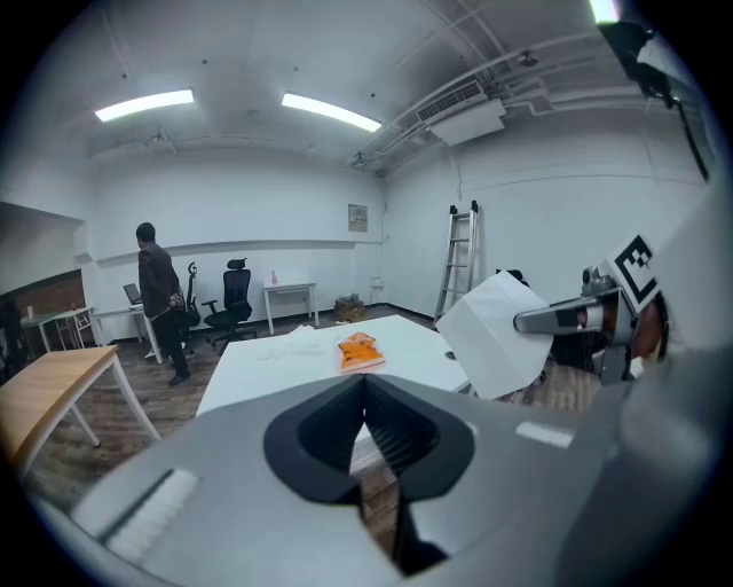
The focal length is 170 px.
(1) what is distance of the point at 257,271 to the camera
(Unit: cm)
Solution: 234 centimetres.
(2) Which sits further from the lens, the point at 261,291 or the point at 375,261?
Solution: The point at 375,261.
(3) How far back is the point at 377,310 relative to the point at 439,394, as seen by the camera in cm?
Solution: 319 centimetres.
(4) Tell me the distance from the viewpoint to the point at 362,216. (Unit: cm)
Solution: 298 centimetres.
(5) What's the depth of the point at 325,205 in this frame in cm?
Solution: 262 centimetres.
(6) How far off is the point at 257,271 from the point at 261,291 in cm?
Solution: 32 centimetres.
